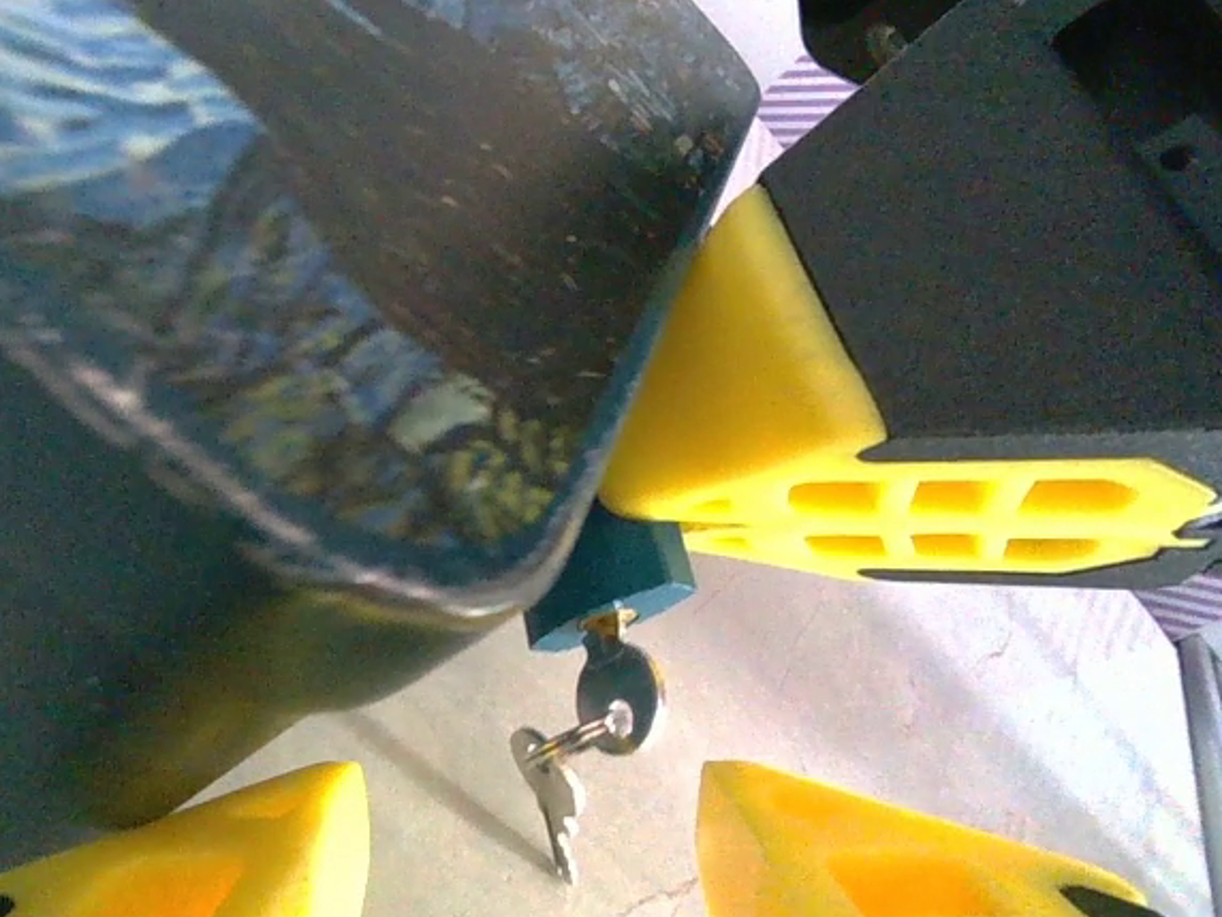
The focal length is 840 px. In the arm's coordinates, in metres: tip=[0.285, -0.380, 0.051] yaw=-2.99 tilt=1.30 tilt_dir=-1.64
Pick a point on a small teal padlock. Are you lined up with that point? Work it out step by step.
Small teal padlock: pixel (618, 582)
Going straight down, the gripper lands at: (385, 887)
Gap right in the image ≈ 0.000 m
Gap up in the image ≈ 0.021 m
Image right, in the arm's axes = (cos(yaw), sin(yaw)) = (cos(-2.99), sin(-2.99)) = (-0.989, -0.151)
Image up, in the arm's axes = (-sin(yaw), cos(yaw)) = (0.151, -0.989)
Move = gap right × image right + gap up × image up = 0.000 × (-0.989, -0.151) + 0.021 × (0.151, -0.989) = (0.003, -0.021) m
New position = tip + move = (0.285, -0.380) + (0.003, -0.021) = (0.288, -0.401) m
Length of the move = √(0.003² + (-0.021)²) = 0.021 m
Lined up (within 0.02 m)? 0.021 ≥ 0.02, so no
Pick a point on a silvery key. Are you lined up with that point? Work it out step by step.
Silvery key: pixel (618, 700)
Going straight down, the gripper lands at: (385, 887)
Gap right in the image ≈ 0.008 m
Gap up in the image ≈ 0.013 m
Image right, in the arm's axes = (cos(yaw), sin(yaw)) = (cos(-2.99), sin(-2.99)) = (-0.989, -0.151)
Image up, in the arm's axes = (-sin(yaw), cos(yaw)) = (0.151, -0.989)
Move = gap right × image right + gap up × image up = 0.008 × (-0.989, -0.151) + 0.013 × (0.151, -0.989) = (-0.006, -0.014) m
New position = tip + move = (0.285, -0.380) + (-0.006, -0.014) = (0.279, -0.394) m
Length of the move = √((-0.006)² + (-0.014)²) = 0.015 m
Lined up (within 0.02 m)? 0.015 < 0.02, so yes
